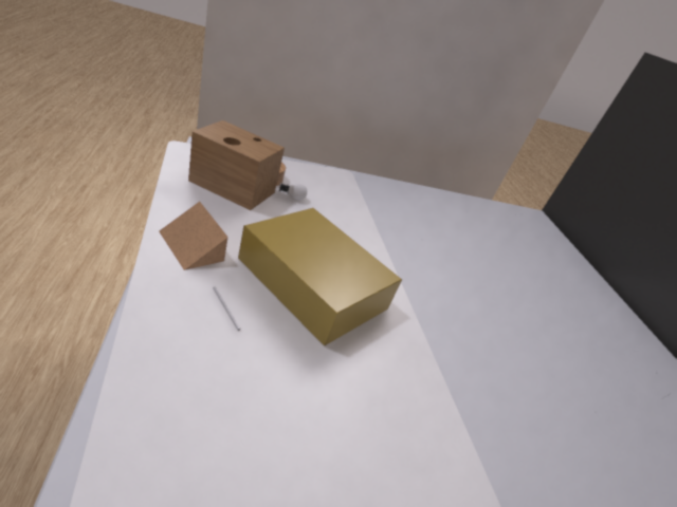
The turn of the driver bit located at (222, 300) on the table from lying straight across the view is 55 deg.
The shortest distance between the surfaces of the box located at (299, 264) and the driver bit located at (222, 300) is 5 cm.
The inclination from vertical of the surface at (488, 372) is 90 deg.
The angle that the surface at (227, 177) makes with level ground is 90 deg.
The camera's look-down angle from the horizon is 35 deg.
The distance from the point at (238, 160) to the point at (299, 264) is 19 cm.
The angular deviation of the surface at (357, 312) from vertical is 0 deg.
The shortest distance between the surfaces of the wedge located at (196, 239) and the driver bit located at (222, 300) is 4 cm.
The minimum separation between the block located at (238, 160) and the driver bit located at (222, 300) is 16 cm.
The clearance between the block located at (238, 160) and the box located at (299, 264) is 8 cm.
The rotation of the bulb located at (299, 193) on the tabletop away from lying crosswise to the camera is 1 deg.
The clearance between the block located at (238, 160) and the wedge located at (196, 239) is 8 cm.
